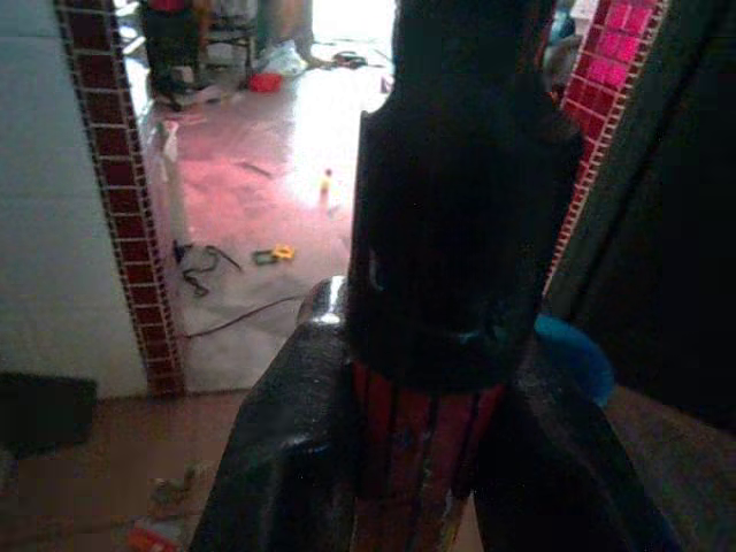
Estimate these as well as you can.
Q1. Does the spot at (358, 388) appear closer to the camera than the spot at (174, 528) in this picture? True or false?
A1. True.

Q2. Does the spot at (75, 283) appear deeper in the image than the spot at (133, 359)? True or false?
A2. False.

Q3. How far away from the viewer does the spot at (636, 45) sit?
A3. About 88.8 centimetres.

Q4. Can you tell how far the spot at (628, 139) is from the camera?
A4. About 95.1 centimetres.

Q5. Depth estimate for the spot at (400, 415), please.
A5. About 6.3 centimetres.

Q6. Between the spot at (358, 388) and the spot at (174, 528), how far is it?
A6. About 98.3 centimetres.

